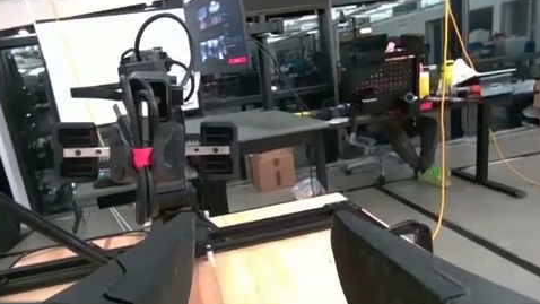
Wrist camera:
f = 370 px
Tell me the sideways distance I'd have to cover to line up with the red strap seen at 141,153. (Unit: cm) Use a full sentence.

The side-to-side move that centers the gripper on the red strap seen at 141,153 is 9.8 centimetres to the left.

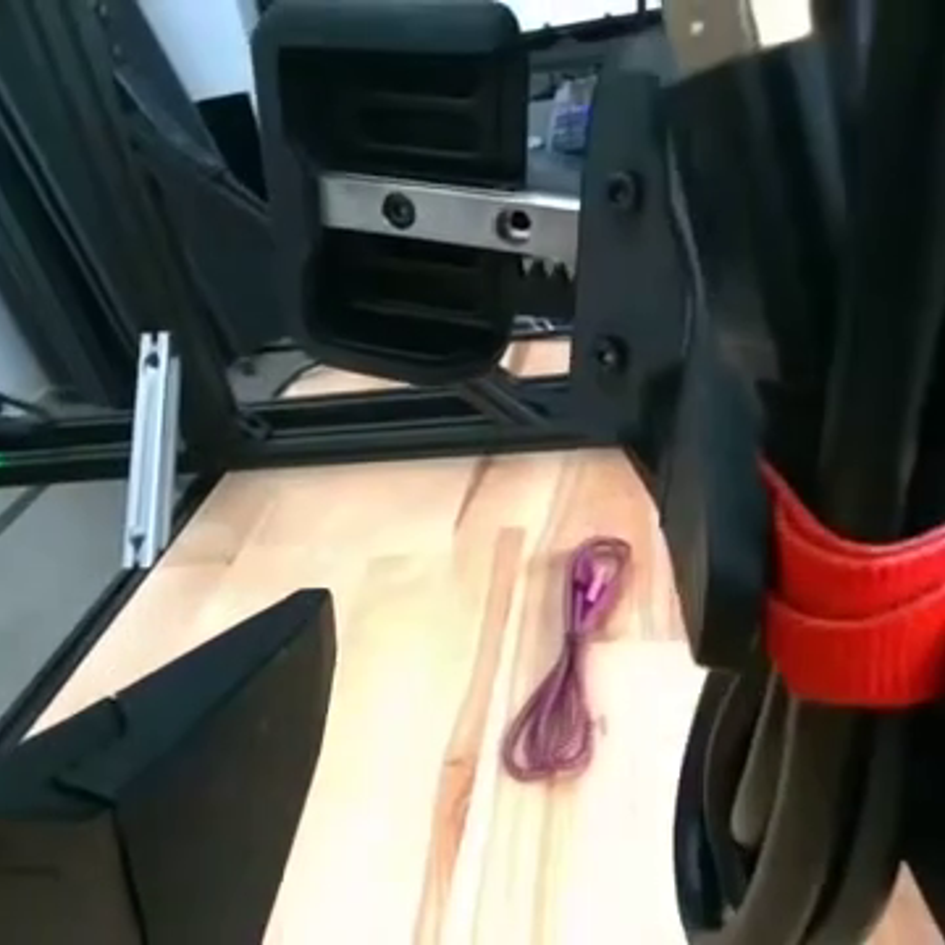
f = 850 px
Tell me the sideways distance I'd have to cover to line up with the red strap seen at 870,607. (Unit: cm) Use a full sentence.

The side-to-side move that centers the gripper on the red strap seen at 870,607 is 1.8 centimetres to the right.

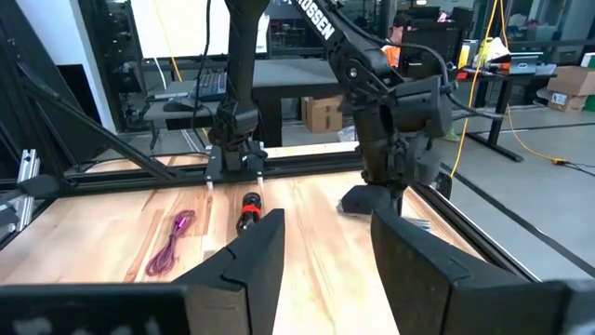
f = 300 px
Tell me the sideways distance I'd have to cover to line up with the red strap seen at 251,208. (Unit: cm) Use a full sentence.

The side-to-side move that centers the gripper on the red strap seen at 251,208 is 10.0 centimetres to the left.

